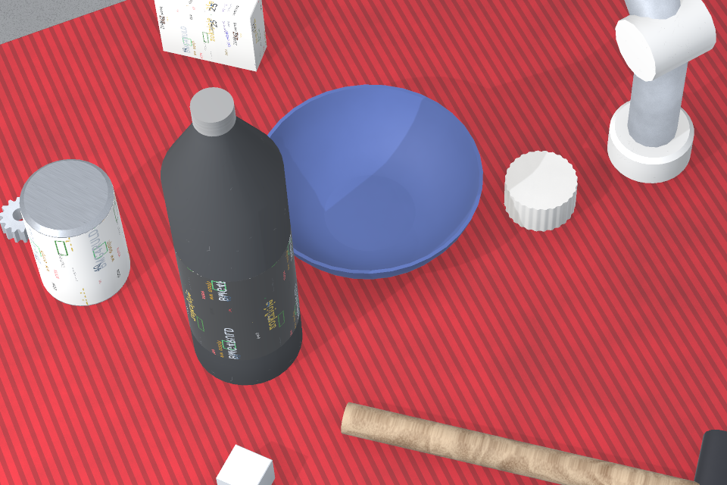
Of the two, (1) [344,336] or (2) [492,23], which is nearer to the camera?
(1) [344,336]

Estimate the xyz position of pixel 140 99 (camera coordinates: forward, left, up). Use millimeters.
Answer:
(1794, 194, 124)

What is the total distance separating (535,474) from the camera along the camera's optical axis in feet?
5.143

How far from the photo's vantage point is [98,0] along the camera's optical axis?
2.956 meters

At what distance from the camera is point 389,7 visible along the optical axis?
184.1cm

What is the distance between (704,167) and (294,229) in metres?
0.350

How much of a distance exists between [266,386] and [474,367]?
0.165 metres

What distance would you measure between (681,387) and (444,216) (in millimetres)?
241

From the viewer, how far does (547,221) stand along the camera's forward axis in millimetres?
1696

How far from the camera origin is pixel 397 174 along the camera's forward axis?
1736 millimetres

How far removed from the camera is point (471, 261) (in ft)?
5.553

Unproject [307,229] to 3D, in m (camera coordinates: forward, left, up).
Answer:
(1.704, 0.046, 0.010)

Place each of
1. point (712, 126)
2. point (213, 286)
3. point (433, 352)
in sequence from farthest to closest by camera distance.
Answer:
point (712, 126) → point (433, 352) → point (213, 286)

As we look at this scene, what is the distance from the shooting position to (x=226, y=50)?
179.3cm

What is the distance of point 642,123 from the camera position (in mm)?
1685

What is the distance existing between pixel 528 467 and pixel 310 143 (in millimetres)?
347
